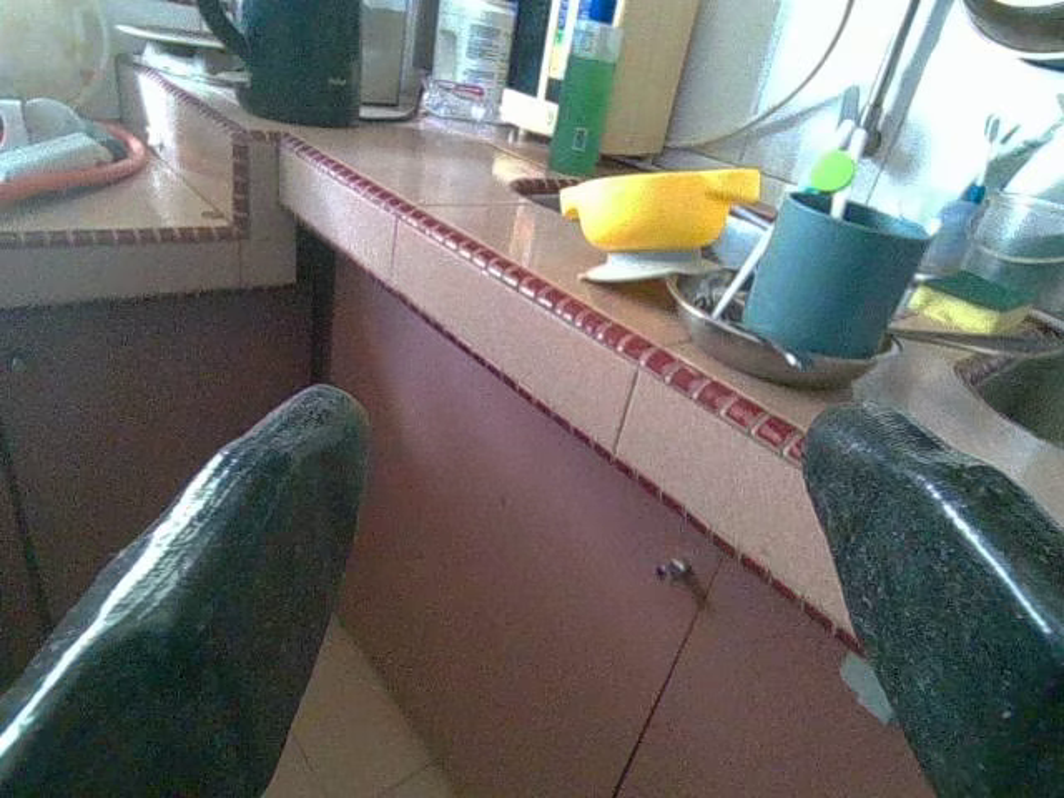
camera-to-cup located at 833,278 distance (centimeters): 34.0
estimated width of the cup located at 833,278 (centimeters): 7.2
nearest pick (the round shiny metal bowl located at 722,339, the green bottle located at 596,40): round shiny metal bowl
